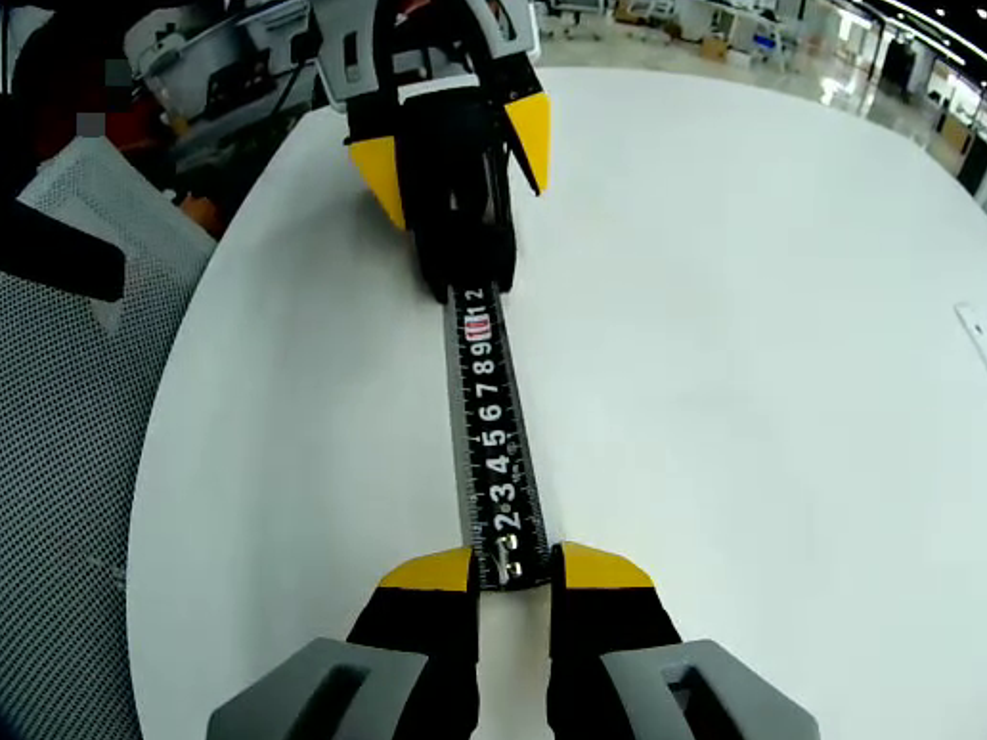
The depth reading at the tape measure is 13 centimetres.
